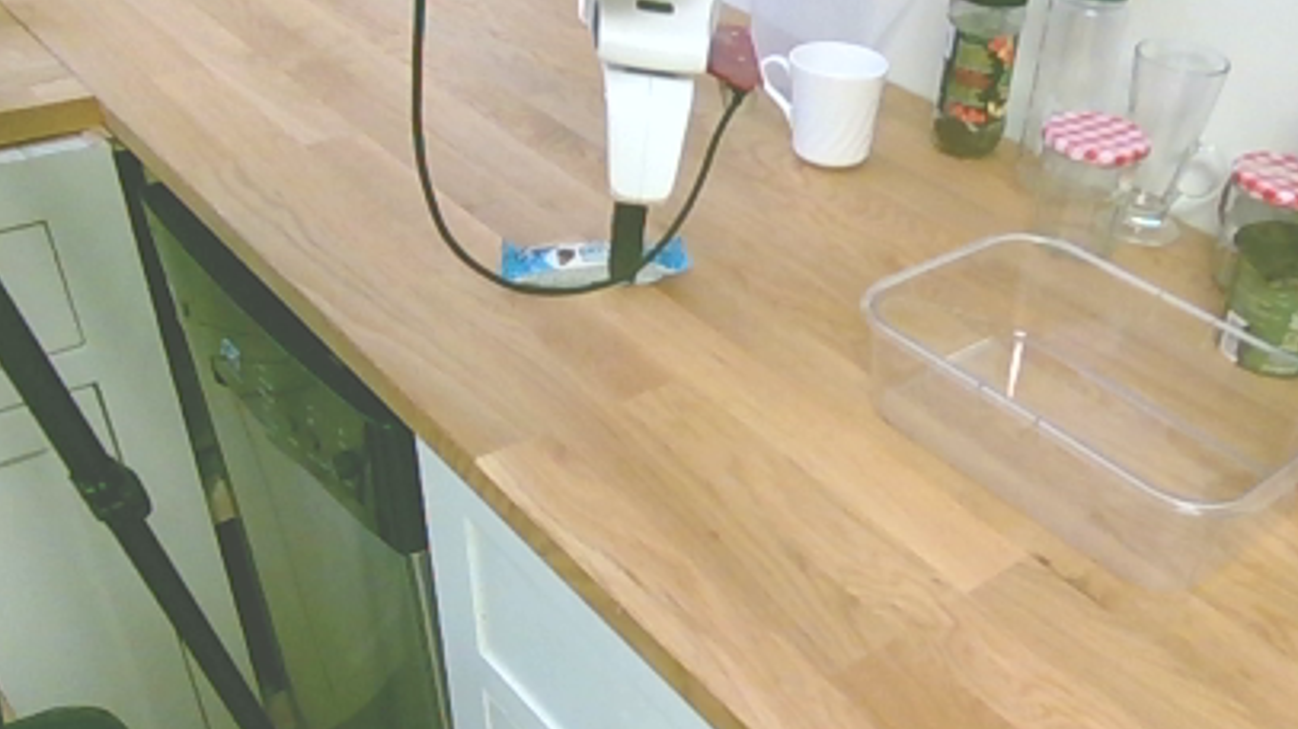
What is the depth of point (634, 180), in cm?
73.9
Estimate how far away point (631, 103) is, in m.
0.72
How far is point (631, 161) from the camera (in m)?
0.73
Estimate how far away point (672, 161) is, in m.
0.74
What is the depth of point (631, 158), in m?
0.73
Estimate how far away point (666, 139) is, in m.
0.73
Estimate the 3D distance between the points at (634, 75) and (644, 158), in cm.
4.7
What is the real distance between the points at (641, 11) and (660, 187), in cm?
9.9
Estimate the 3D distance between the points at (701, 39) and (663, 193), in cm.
9.1
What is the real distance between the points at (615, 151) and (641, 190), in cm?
2.7
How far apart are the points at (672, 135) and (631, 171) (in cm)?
3.2
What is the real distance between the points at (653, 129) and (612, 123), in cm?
2.4
